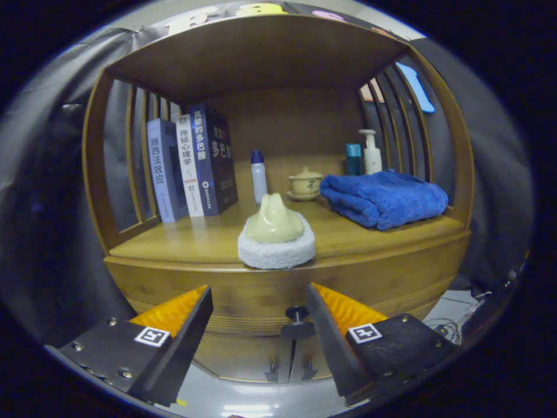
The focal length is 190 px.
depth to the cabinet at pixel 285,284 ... 18.0cm
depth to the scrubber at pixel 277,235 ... 16.3cm
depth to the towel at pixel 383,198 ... 21.0cm
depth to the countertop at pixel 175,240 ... 24.2cm
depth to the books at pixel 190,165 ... 35.1cm
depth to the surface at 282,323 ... 19.6cm
